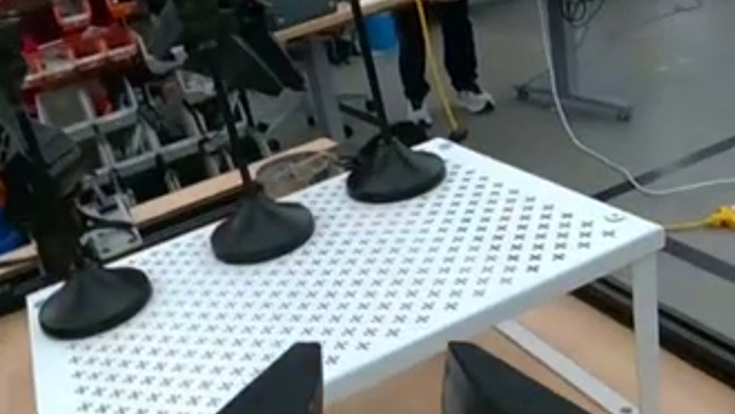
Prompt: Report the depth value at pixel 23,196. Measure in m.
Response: 0.68 meters

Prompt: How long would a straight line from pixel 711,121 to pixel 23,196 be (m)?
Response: 2.84 meters

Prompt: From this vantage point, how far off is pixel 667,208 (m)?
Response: 2.41 meters

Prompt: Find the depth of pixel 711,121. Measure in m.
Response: 2.96 meters

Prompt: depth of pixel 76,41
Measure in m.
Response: 2.24 meters

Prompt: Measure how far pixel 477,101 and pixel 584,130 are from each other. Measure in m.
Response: 0.63 meters

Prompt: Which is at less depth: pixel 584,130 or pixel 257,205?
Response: pixel 257,205

